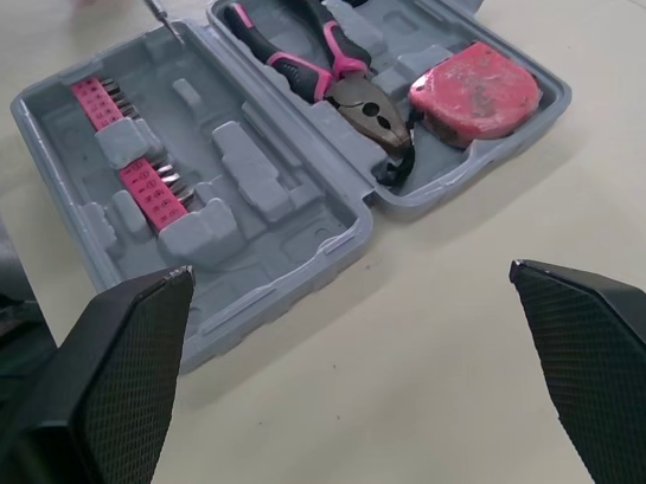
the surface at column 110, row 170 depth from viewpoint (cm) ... 25
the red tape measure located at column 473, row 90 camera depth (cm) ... 24
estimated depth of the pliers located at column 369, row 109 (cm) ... 25
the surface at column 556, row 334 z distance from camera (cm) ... 9
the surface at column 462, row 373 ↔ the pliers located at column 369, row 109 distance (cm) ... 14
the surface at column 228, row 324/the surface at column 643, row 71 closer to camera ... surface at column 228, row 324
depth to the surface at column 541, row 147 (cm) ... 25
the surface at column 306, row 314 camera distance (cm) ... 21
